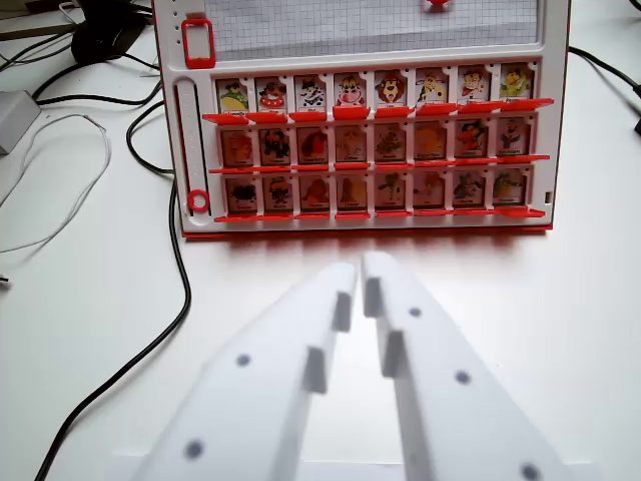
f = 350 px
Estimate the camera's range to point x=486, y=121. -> 27.1 centimetres
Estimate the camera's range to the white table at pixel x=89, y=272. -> 29.3 centimetres
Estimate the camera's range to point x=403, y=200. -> 29.0 centimetres
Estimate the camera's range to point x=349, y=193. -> 29.0 centimetres
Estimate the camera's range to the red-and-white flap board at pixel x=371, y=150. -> 27.8 centimetres
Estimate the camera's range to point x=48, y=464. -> 21.2 centimetres
